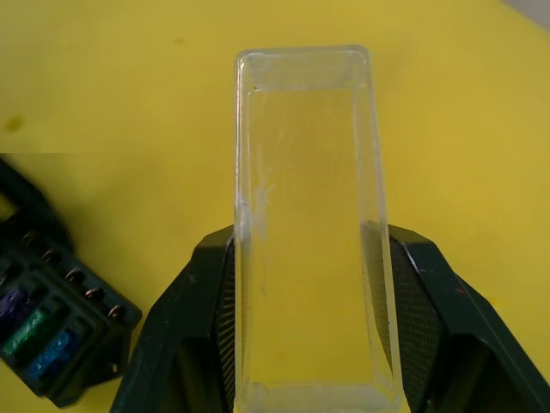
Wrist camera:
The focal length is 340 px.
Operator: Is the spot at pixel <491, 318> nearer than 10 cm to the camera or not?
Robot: Yes.
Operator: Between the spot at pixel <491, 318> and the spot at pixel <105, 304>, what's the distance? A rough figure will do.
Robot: About 16 cm.
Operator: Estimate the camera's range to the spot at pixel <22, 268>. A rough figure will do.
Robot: About 16 cm.
